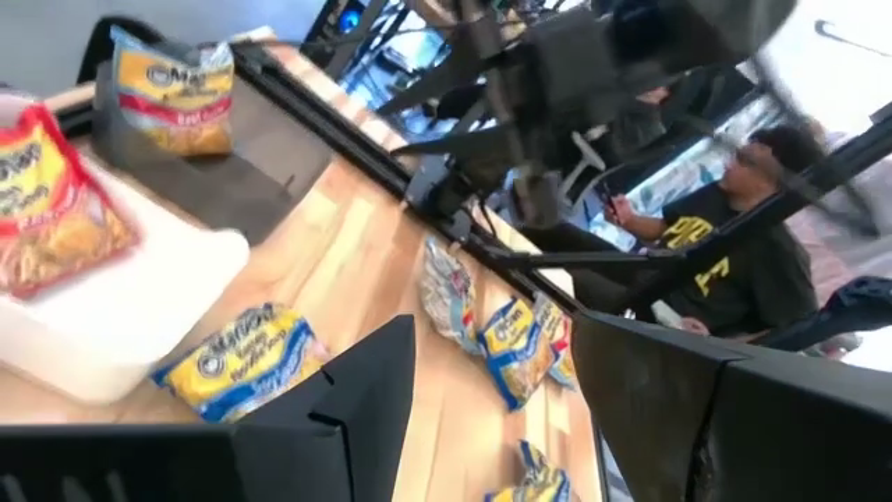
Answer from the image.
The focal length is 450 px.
> How far is the red-trimmed packet located at (66, 230) from where the fingertips are? A rough figure will do.
approximately 13 in
> What move in the gripper's own frame would carry the fingertips to the blue-trimmed Maruchan packet located at (261, 354)? A rough figure will do.
left by 7 in / down by 6 in / forward by 9 in
